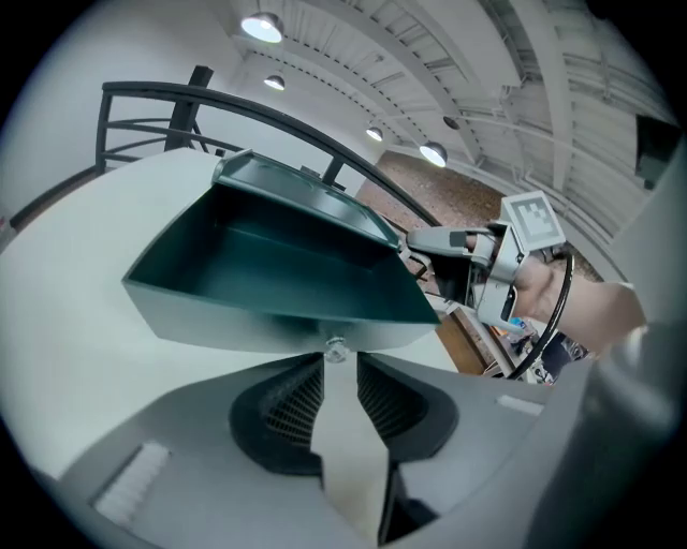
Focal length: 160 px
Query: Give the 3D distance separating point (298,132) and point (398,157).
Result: Estimated: 488.3 centimetres.
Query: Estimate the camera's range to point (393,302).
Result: Around 21.7 centimetres.
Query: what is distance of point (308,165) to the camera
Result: Somewhere near 389.2 centimetres.
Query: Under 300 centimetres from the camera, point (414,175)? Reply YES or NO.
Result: NO
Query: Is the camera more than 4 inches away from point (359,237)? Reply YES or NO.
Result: YES
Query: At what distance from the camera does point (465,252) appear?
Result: Looks like 16.5 centimetres.
